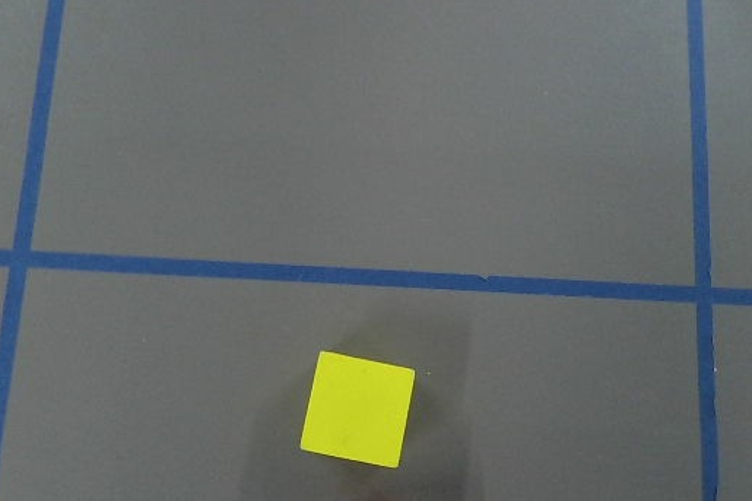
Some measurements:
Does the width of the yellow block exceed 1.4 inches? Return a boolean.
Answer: True
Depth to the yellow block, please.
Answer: About 13.8 inches.
